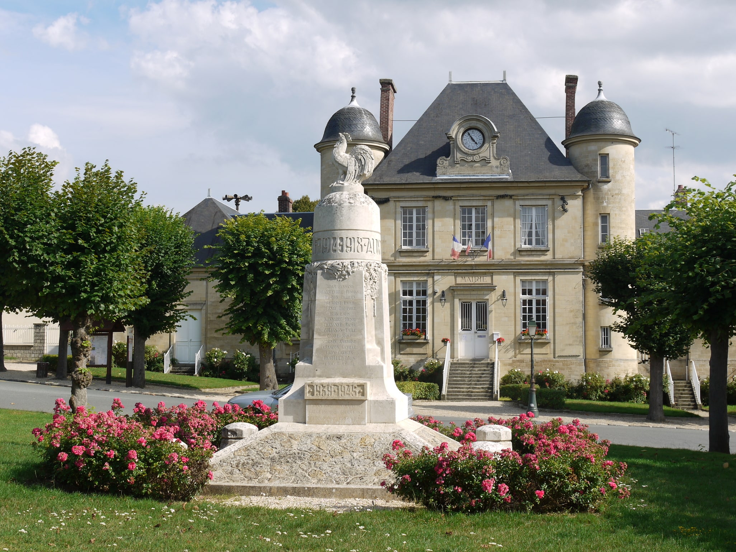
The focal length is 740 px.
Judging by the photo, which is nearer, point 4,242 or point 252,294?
point 4,242

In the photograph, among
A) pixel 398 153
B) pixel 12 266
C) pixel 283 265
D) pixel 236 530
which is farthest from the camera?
pixel 398 153

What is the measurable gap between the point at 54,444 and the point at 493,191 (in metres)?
25.0

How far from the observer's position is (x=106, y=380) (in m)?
29.5

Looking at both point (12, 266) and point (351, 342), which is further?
point (12, 266)

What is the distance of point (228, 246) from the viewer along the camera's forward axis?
93.3 ft

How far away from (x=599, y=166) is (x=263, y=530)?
27.9 meters

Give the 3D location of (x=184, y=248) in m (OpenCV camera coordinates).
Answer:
(-7.67, -1.16, 30.79)

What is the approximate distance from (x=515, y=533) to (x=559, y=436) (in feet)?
8.37

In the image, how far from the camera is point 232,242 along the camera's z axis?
28280 mm

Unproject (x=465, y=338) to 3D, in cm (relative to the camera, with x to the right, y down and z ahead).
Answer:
(421, 269, 3184)

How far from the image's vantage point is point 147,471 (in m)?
9.17

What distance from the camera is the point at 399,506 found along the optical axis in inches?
362

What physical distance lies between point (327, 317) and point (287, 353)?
78.7 feet

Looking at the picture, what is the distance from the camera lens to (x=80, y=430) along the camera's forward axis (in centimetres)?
963

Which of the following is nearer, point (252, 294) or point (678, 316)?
point (678, 316)

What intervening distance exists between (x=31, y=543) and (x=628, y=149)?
99.6ft

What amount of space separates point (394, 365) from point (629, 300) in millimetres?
13441

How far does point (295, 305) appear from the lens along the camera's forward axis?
28.5 meters

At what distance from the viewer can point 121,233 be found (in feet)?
65.5

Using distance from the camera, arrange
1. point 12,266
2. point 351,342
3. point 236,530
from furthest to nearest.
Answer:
point 12,266, point 351,342, point 236,530

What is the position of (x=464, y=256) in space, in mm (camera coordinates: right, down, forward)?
(4234, -831, 32126)

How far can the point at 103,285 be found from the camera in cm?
1967
